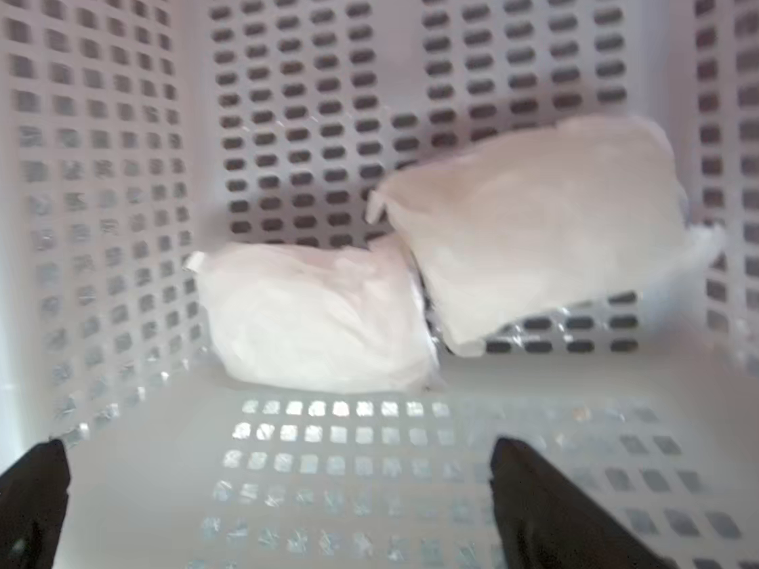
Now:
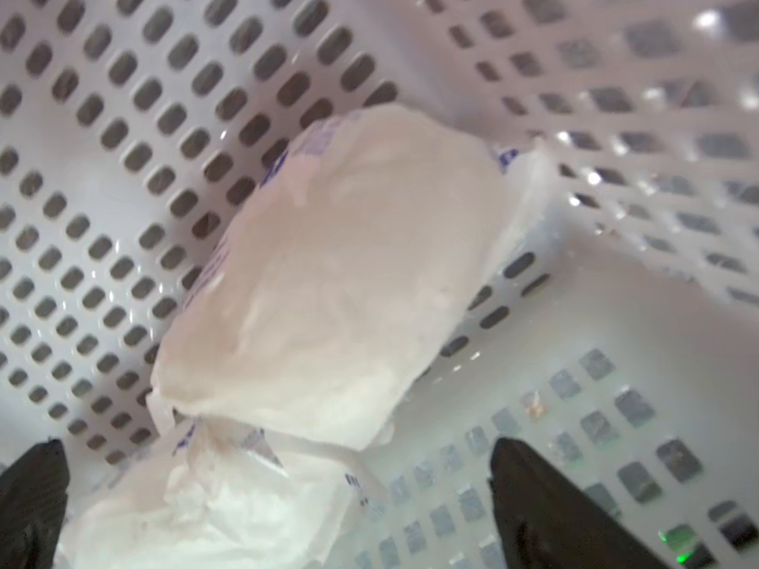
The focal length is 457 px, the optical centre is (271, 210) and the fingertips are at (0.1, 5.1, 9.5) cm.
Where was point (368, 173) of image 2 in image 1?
[627, 151]
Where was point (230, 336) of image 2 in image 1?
[463, 188]
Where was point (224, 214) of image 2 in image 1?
[462, 139]
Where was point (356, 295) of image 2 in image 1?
[567, 217]
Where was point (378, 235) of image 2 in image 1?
[609, 190]
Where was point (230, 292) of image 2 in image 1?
[476, 167]
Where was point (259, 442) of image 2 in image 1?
[418, 274]
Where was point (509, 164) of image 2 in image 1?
[690, 227]
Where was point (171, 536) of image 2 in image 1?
[323, 286]
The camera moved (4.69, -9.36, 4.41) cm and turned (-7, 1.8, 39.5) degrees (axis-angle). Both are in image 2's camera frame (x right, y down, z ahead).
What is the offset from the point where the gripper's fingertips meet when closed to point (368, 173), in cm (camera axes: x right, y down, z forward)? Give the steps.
Match in image 1: (627, 151)
Lens distortion: small
Without the rotation = (627, 151) rotated by (7, -1.8, -39.5) degrees = (484, -119)
Disparity in y = -119 - 173 = -292 px
Pixels from centre = -119 - 210 = -329 px
Depth = (focal length * move down - pixels from centre * move ahead) / disparity = (457 * (-9.36) - (-329) * 4.41) / (-292) = (-4277.52 - (-1450.89)) / (-292) = -2826.63 / (-292) = 9.7 cm
Right of the camera = (x - centre x) * depth / focal length = (368 - 271) * 9.7 / 457 = 2.1 cm
Down from the camera = (y - centre y) * depth / focal length = (173 - 210) * 9.7 / 457 = -0.8 cm
Offset = (right, down, depth) - fingertips = (2.1, -0.8, 9.7) - (0.1, 5.1, 9.5) = (2.0, -5.9, 0.2) cm
Between the fingers? no
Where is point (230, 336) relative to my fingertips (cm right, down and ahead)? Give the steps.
Match in image 1: (463, 188)
Lens distortion: small
Without the rotation = (463, 188) rotated by (7, -1.8, -39.5) degrees = (375, 21)
Disparity in y = 21 - 336 = -315 px
Pixels from centre = 21 - 210 = -189 px
Depth = (focal length * move down - pixels from centre * move ahead) / disparity = (457 * (-9.36) - (-189) * 4.41) / (-315) = (-4277.52 - (-833.49)) / (-315) = -3444.03 / (-315) = 10.9 cm
Right of the camera ~ -1.0 cm
Down from the camera ~ 2.8 cm
Offset = (right, down, depth) - fingertips = (-1.0, 2.8, 10.9) - (0.1, 5.1, 9.5) = (-1.1, -2.3, 1.4) cm
Between the fingers? no
